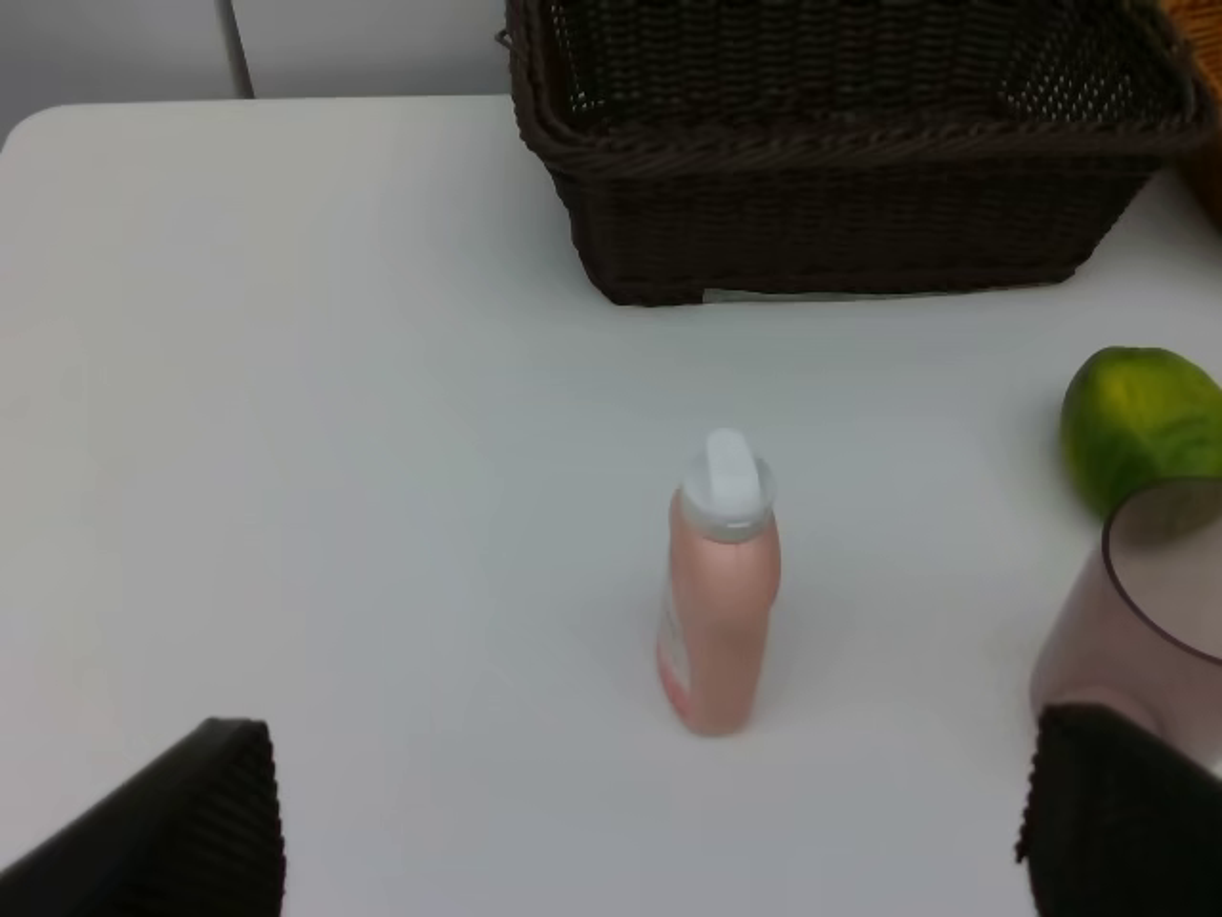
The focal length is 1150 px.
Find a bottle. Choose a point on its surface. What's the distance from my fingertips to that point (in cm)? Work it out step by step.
Where the fingertips would meet: at (652, 748), depth ~ 12.4 cm
Bottle: at (724, 612), depth ~ 34.5 cm
Forward = object depth - fingertip depth = 34.5 - 12.4 = 22.1 cm
Right of the fingertips ~ 2.7 cm
Down from the fingertips ~ 1.3 cm
Straight-line distance = sqrt(forward**2 + right**2 + down**2) = sqrt(22.1**2 + 2.7**2 + 1.3**2) = 22.3 cm
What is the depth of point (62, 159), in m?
0.59
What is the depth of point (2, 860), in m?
0.37
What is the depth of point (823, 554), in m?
0.45
